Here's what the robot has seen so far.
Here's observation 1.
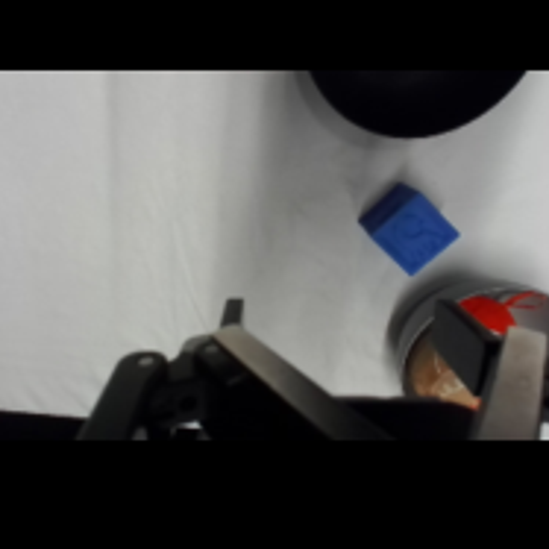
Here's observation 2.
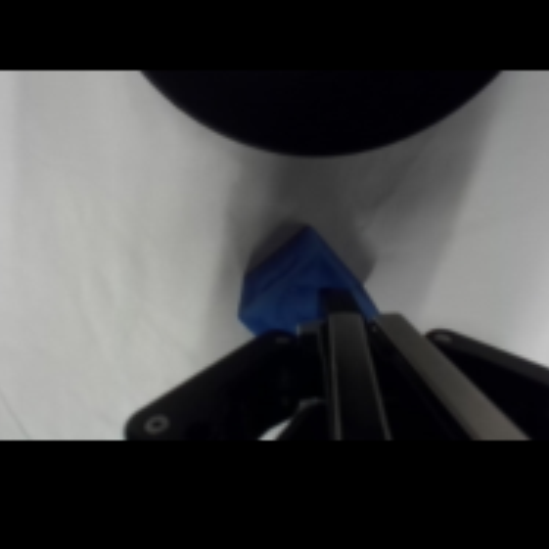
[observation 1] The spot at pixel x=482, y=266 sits 0.373m from the camera.
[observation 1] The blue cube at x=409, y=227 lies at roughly 0.305m from the camera.
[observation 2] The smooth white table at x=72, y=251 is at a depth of 0.215m.
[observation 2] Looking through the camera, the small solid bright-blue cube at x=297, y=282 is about 0.171m away.
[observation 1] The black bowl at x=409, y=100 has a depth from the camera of 0.296m.
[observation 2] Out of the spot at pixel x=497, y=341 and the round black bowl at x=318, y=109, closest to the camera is the round black bowl at x=318, y=109.
